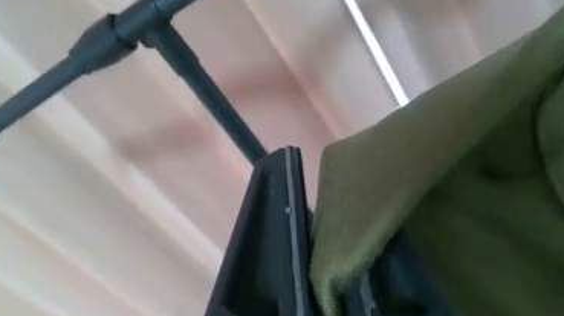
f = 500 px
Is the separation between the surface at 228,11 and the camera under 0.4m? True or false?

false

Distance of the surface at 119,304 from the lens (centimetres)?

100.6cm

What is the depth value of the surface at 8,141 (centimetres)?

74.0cm

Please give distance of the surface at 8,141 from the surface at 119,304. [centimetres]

42.8cm

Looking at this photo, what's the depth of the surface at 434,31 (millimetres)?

668mm

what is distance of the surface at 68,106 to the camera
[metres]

0.691m

